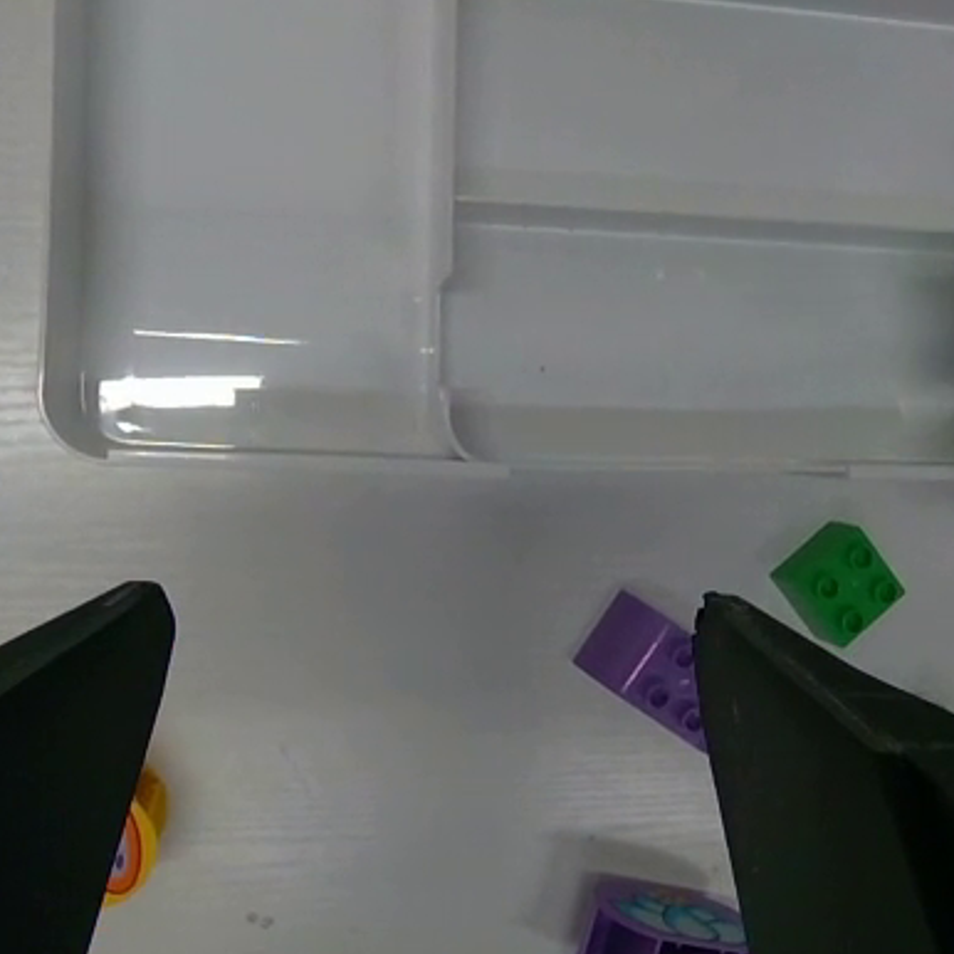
Q: With the white tray located at column 530, row 181 as the goal, is the required motion of the green brick located at column 839, row 584 to the left or to the right in the image?
A: Left
Q: With the green brick located at column 839, row 584 as the fixed target, is the white tray located at column 530, row 181 moved down or up in the image?
A: Down
Q: Quick check: if the gripper pushes 20 centimetres straight ahead, do the fingertips go beyond the green brick located at column 839, row 584? Return a boolean.
A: True
